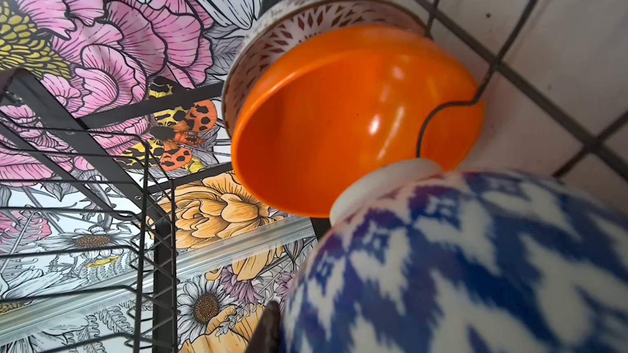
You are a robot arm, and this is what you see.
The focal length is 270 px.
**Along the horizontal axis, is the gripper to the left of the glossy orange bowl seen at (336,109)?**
yes

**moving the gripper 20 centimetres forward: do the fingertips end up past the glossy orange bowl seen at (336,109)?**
yes

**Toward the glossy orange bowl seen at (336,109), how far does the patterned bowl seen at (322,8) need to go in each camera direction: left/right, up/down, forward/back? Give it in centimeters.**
right by 1.1 centimetres, then down by 3.1 centimetres, then forward by 4.5 centimetres

